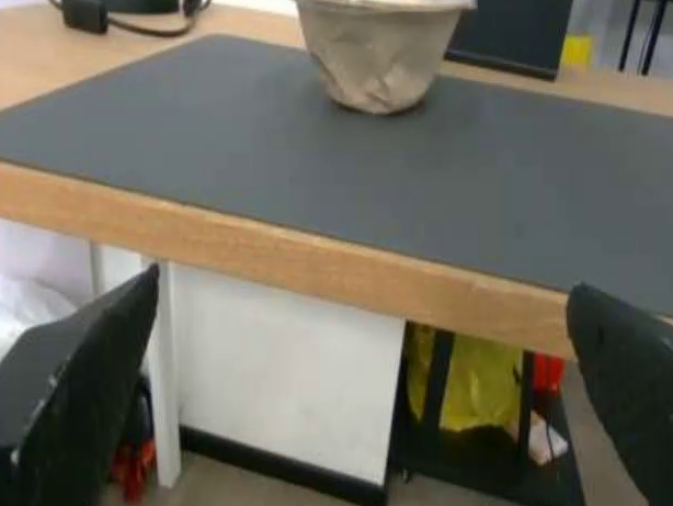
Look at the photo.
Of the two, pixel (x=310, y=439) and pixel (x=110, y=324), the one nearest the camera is pixel (x=110, y=324).
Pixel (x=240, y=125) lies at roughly 0.38 metres from the camera.
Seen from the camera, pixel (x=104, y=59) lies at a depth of 0.49 metres.
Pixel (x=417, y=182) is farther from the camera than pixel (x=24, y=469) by 0.26 metres.
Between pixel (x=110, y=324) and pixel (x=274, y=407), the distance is 1.07 metres.
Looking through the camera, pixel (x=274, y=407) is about 1.15 metres away.
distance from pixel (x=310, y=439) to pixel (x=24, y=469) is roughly 1.11 metres
